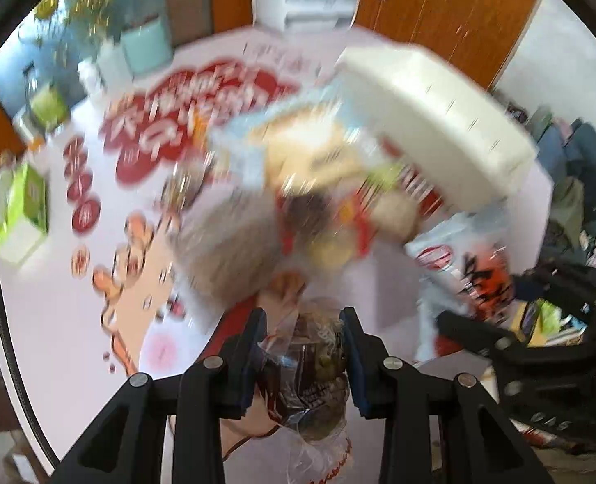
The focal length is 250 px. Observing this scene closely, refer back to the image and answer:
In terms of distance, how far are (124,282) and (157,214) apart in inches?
3.54

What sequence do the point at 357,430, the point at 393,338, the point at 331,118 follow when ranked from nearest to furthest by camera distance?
1. the point at 357,430
2. the point at 393,338
3. the point at 331,118

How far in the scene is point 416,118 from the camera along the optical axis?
0.890ft

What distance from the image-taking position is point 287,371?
0.088m

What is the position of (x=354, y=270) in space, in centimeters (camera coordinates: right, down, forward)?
(6.1, 3.0, 26.4)

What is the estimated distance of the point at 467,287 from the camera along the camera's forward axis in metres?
0.124

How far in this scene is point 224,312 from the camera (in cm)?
21.7

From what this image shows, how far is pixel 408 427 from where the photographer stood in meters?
0.047

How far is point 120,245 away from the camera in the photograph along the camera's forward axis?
25.0 centimetres

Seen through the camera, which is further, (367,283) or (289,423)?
(367,283)

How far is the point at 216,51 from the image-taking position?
18.28 inches

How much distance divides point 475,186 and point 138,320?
0.417m

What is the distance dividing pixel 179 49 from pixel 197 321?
0.684 m

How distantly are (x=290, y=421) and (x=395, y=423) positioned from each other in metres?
0.050

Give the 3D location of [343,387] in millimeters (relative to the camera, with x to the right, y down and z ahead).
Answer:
(19, 58, 89)

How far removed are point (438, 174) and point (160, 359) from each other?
1.307ft

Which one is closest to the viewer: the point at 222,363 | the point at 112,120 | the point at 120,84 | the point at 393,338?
the point at 222,363

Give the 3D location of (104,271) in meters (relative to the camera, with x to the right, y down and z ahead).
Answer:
(-0.231, 0.033, 0.235)

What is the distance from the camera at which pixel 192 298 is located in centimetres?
23.6

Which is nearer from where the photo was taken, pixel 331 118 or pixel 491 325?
pixel 491 325

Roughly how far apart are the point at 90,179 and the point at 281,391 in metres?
0.409

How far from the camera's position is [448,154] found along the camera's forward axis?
10.30 inches
